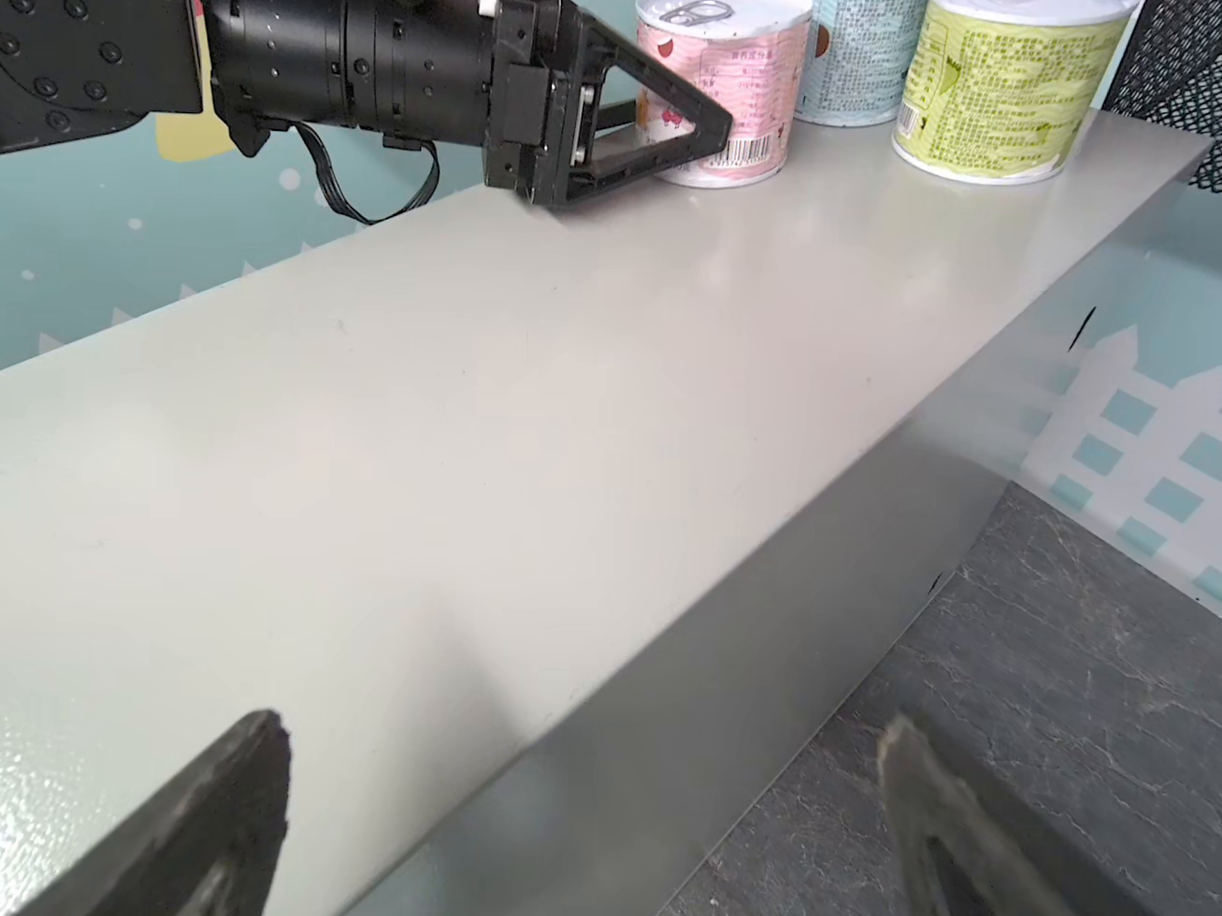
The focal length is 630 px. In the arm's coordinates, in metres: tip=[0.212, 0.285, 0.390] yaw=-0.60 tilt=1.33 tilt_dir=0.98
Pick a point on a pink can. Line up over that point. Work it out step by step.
Pink can: pixel (726, 29)
Where the gripper would land: (581, 828)
Gap right in the image ≈ 0.060 m
Gap up in the image ≈ 0.240 m
Image right, in the arm's axes = (cos(yaw), sin(yaw)) = (cos(-0.60), sin(-0.60)) = (0.825, -0.565)
Image up, in the arm's axes = (-sin(yaw), cos(yaw)) = (0.565, 0.825)
Move = gap right × image right + gap up × image up = 0.060 × (0.825, -0.565) + 0.240 × (0.565, 0.825) = (0.185, 0.164) m
New position = tip + move = (0.212, 0.285) + (0.185, 0.164) = (0.397, 0.449) m
Distance to move = √(0.185² + 0.164²) = 0.247 m
Lined up already (within 0.02 m)? 0.247 ≥ 0.02, so no
